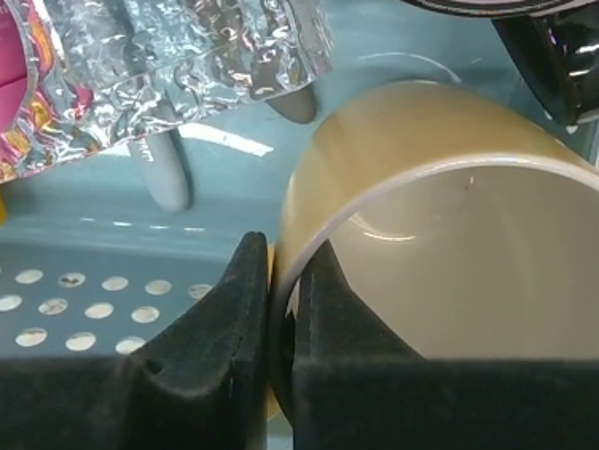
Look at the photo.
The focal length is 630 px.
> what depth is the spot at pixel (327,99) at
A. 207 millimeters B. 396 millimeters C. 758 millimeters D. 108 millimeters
A.
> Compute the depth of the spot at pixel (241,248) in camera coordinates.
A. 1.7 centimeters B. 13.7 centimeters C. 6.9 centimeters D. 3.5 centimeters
B.
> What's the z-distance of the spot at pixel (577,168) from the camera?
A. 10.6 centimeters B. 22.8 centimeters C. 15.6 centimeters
A.
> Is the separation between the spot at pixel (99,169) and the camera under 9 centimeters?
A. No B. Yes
A.
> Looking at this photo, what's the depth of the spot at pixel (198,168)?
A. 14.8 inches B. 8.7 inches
B.
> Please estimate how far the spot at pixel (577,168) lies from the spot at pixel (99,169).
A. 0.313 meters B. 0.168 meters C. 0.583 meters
B.
